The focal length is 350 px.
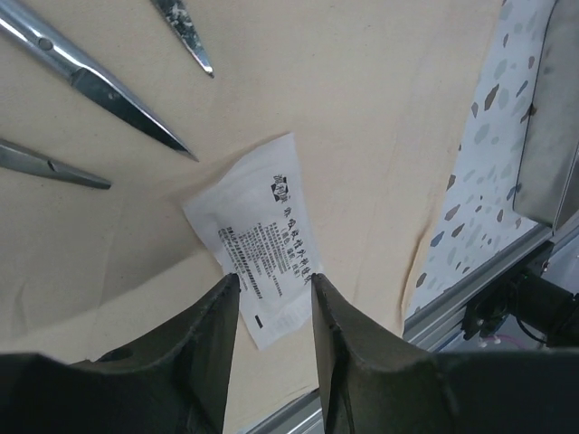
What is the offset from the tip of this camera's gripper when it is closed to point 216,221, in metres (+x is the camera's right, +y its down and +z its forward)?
(-0.028, -0.024, 0.013)

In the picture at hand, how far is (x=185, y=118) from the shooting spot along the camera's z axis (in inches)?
5.29

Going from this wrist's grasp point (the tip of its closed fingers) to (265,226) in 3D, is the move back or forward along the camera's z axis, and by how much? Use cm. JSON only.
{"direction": "forward", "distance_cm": 3.1}

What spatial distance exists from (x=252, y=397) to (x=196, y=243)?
13.6 centimetres

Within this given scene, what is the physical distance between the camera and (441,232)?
0.31 metres

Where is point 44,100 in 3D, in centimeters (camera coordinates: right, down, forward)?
(-7.7, -3.7, 10.7)

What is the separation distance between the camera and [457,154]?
0.852 feet

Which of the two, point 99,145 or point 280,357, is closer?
point 99,145

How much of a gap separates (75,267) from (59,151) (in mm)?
45

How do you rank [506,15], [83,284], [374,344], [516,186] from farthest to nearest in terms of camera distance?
[516,186]
[506,15]
[83,284]
[374,344]

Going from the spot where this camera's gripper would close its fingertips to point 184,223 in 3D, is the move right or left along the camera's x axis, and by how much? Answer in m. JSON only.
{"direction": "left", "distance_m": 0.040}

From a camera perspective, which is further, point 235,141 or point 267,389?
point 267,389

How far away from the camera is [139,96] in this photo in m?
0.12

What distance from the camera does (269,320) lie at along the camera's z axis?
8.41 inches

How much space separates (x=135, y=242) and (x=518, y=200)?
1.254ft

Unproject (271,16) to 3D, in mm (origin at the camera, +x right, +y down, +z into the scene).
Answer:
(-9, -79, 137)

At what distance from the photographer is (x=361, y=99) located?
0.598ft

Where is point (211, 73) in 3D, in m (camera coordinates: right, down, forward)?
(-0.032, -0.055, 0.132)

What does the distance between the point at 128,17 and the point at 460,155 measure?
0.24 metres

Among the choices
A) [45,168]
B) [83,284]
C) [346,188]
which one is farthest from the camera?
[346,188]

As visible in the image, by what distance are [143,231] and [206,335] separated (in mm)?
73

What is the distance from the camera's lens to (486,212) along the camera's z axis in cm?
34.6

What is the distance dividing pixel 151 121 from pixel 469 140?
0.777 ft

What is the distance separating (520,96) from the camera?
288 millimetres

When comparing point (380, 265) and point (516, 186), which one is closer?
point (380, 265)

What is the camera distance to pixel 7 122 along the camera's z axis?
0.10 metres

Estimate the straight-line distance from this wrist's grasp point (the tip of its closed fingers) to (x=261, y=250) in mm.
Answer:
39
